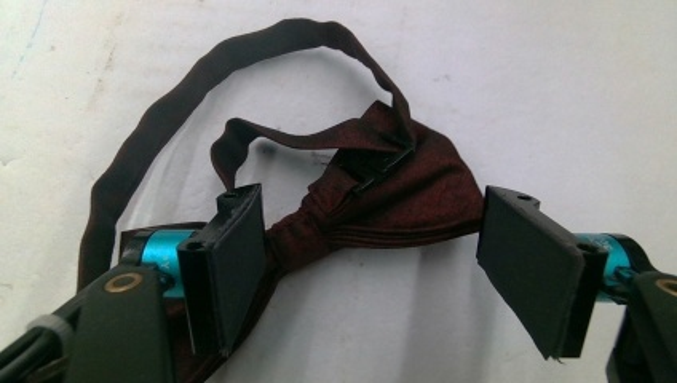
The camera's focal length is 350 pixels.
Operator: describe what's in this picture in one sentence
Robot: a dark red bow tie with a long dark strap lies on a white surface, with the two black jaws of a gripper open around part of it.
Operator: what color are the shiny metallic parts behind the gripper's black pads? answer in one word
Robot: blue
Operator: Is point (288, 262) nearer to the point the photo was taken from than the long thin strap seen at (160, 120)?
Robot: Yes.
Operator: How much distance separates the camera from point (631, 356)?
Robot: Close to 2.5 in.
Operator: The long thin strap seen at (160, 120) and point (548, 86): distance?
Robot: Just about 6.0 in.
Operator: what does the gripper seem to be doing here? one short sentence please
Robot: it seems to be getting ready to grab the bow tie.
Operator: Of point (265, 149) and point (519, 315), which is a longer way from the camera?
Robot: I'd go with point (265, 149).
